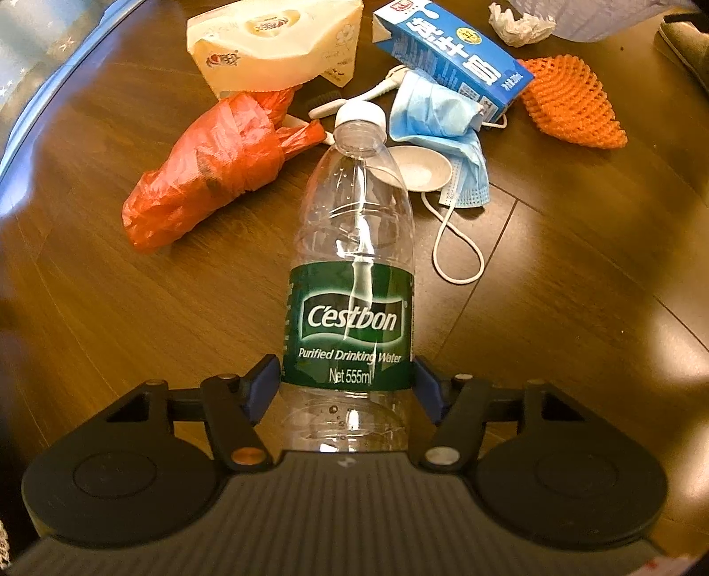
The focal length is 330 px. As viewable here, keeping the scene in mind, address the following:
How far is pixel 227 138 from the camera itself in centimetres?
17.8

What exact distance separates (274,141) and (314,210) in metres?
0.078

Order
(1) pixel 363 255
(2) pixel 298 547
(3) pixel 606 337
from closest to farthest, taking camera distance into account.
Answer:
(2) pixel 298 547 → (1) pixel 363 255 → (3) pixel 606 337

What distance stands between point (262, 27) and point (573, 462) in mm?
249

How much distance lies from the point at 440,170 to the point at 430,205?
0.024 m

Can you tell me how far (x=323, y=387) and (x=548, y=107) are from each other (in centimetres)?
24.1

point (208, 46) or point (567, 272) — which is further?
point (567, 272)

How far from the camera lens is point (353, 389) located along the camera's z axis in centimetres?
12.1

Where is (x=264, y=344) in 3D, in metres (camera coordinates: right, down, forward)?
(-0.051, 0.038, 0.201)

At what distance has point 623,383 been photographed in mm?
159

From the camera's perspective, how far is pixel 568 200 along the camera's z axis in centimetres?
19.1

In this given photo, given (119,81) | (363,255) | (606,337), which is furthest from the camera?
(119,81)

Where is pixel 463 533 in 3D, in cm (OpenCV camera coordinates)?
(1.8, 3.9, 3.8)

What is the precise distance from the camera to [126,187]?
0.254 m

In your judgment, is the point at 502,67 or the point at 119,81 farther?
the point at 119,81

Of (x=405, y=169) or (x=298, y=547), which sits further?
(x=405, y=169)

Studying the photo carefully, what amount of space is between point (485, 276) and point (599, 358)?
99 mm

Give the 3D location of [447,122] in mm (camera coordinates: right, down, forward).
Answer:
(60, -96, 175)

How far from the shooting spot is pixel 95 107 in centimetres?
31.1

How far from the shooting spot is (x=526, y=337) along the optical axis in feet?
0.583

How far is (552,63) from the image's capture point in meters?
0.197

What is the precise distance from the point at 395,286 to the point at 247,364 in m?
0.117

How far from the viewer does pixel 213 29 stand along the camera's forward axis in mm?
151
